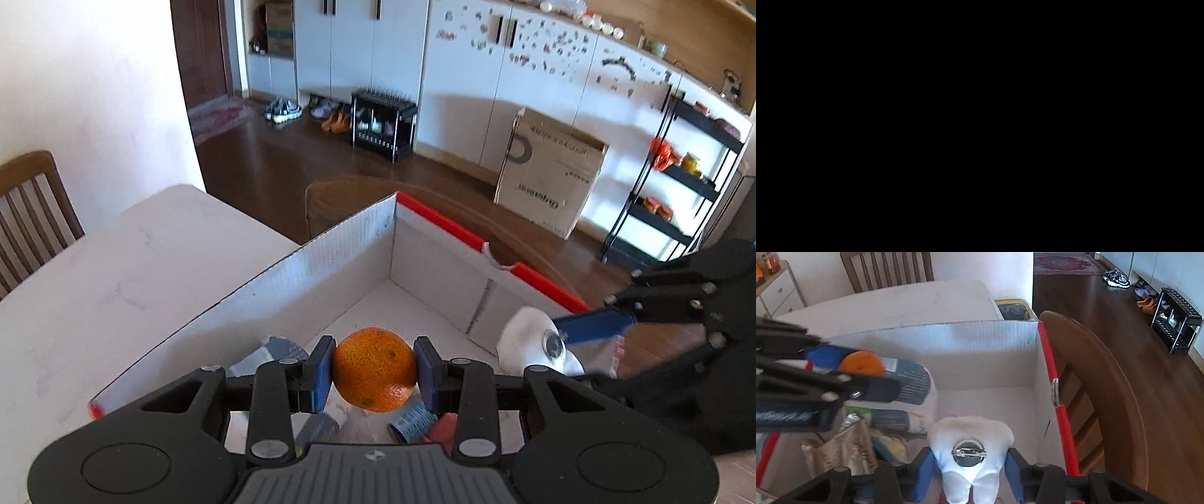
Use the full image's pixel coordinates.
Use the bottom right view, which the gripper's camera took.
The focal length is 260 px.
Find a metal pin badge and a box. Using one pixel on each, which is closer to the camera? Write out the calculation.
Metal pin badge: at (971, 452), depth ≈ 12.0 cm
Box: at (986, 357), depth ≈ 29.3 cm
Comparison: 12.0 < 29.3
Closer: metal pin badge
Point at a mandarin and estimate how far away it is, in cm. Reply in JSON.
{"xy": [861, 363], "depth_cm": 15.9}
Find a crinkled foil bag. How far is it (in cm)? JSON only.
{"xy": [850, 444], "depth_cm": 20.1}
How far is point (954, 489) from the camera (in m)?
0.12
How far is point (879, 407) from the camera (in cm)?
25.1
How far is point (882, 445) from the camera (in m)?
0.22
